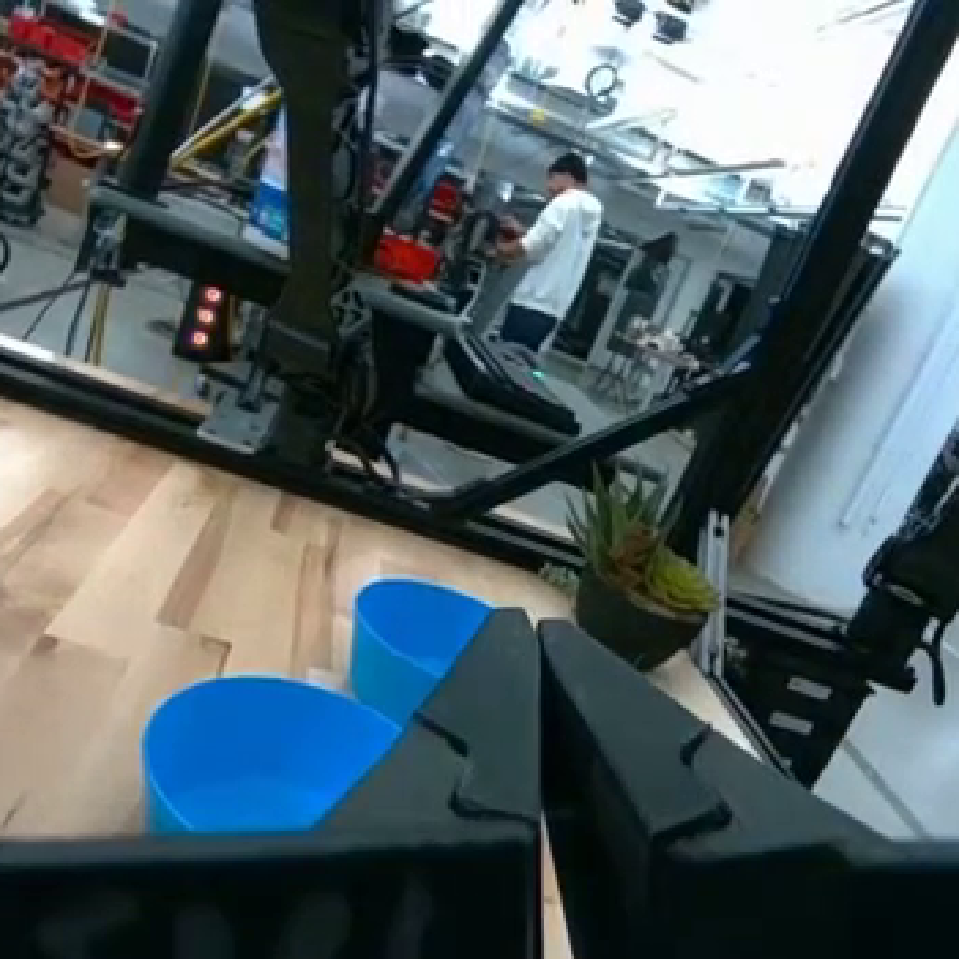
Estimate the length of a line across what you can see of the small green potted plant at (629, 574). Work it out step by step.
True size ≈ 17.6 cm
Edges: (587, 499), (673, 654)
Apparent size = √((673 − 587)² + (654 − 499)²) = 177 px
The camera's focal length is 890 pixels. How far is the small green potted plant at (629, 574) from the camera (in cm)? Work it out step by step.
Distance = focal length × true size ÷ apparent size = 890 × 17.6 ÷ 177 = 88.5 cm
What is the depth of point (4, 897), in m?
0.035
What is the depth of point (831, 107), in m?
4.959
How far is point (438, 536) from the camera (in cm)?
103.9
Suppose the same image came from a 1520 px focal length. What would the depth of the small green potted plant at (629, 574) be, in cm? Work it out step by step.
Distance = focal length × true size ÷ apparent size = 1520 × 17.6 ÷ 177 = 151.1 cm
